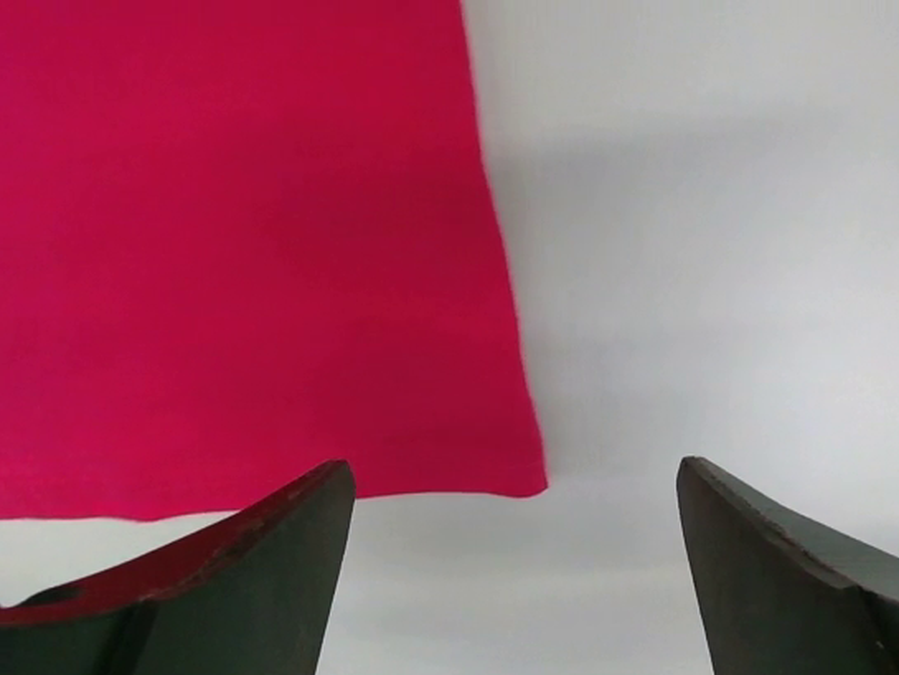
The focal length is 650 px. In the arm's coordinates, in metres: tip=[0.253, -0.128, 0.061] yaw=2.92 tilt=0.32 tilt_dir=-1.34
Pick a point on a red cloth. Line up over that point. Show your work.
Red cloth: pixel (248, 287)
Where the gripper would land: (539, 362)
Gap right in the picture ~ -0.088 m
Gap up in the picture ~ 0.020 m
Picture right, in the arm's axes = (cos(yaw), sin(yaw)) = (cos(2.92), sin(2.92)) = (-0.976, 0.220)
Picture up, in the arm's axes = (-sin(yaw), cos(yaw)) = (-0.220, -0.976)
Move = gap right * picture right + gap up * picture up = -0.088 * (-0.976, 0.220) + 0.020 * (-0.220, -0.976) = (0.081, -0.039) m
Goal = tip + move = (0.253, -0.128) + (0.081, -0.039) = (0.334, -0.167) m
Length of the move = sqrt(0.081**2 + (-0.039)**2) = 0.090 m
Lined up to begin with (within 0.02 m)? 0.090 >= 0.02, so no
